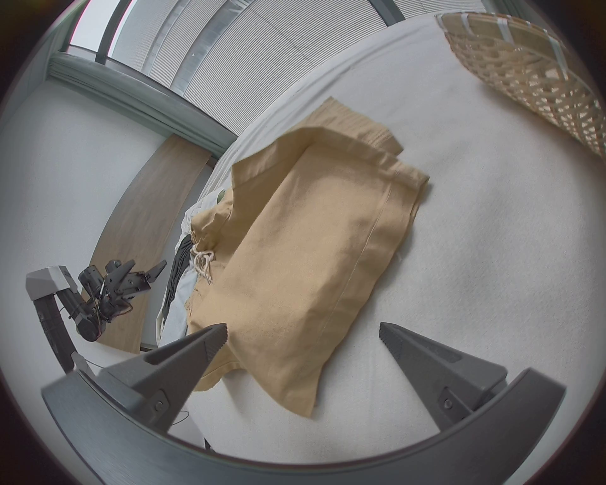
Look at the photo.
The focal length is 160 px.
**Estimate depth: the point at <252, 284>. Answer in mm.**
around 103 mm

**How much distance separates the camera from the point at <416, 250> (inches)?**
around 3.4 in

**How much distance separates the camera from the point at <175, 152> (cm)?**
around 94.2 cm

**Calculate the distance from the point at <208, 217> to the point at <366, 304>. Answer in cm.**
around 25.7 cm

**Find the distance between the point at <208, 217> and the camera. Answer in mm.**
around 243 mm

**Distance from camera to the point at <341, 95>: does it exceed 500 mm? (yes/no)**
no

